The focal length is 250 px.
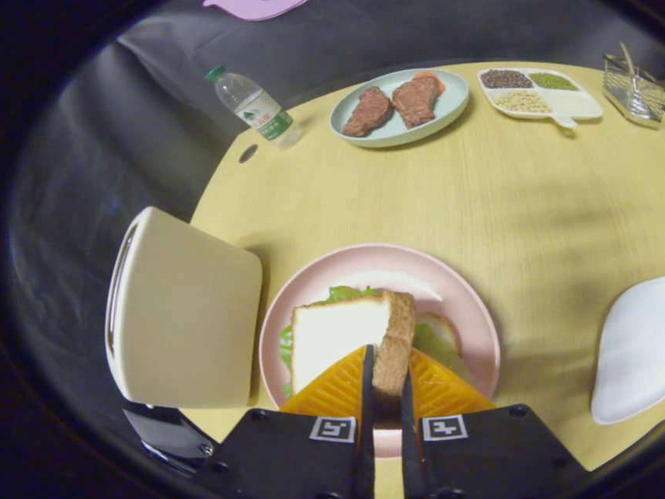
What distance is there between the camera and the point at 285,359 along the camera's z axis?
222 millimetres

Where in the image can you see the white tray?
[647,347]

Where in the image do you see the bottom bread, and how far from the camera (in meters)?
(447, 327), 0.155 meters

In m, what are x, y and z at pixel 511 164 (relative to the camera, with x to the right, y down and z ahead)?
(0.172, -0.101, 0.194)

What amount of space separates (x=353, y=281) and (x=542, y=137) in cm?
27.5

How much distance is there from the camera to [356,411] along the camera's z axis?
7.5cm

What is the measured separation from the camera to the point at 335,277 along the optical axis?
0.753 ft

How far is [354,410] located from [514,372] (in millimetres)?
136

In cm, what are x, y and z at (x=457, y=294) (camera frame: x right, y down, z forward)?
(8.4, 3.6, 15.7)

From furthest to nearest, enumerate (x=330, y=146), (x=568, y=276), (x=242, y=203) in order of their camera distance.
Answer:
(x=242, y=203) > (x=330, y=146) > (x=568, y=276)

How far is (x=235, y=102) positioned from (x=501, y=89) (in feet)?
1.308

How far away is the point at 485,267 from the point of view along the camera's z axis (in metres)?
0.174

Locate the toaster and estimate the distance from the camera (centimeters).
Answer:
[185,312], 20.7 centimeters

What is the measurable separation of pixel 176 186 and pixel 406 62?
745 millimetres

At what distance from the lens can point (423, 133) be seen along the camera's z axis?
0.814ft

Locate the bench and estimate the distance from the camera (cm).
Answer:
[507,195], 18.6 cm

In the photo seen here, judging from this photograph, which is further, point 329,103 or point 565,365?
point 329,103

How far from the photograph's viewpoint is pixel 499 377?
13.3 cm

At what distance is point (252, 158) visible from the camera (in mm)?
511

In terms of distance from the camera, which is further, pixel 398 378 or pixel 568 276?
pixel 568 276

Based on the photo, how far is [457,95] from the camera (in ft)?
0.854
